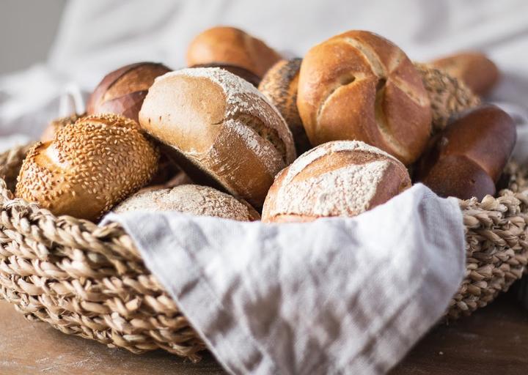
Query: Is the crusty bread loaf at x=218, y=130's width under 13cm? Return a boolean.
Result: true
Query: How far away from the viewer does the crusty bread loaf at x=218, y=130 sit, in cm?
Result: roughly 58.5cm
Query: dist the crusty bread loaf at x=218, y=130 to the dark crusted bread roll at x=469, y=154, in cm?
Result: roughly 17.8cm
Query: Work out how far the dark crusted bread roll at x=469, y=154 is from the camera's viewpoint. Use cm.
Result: roughly 64.0cm
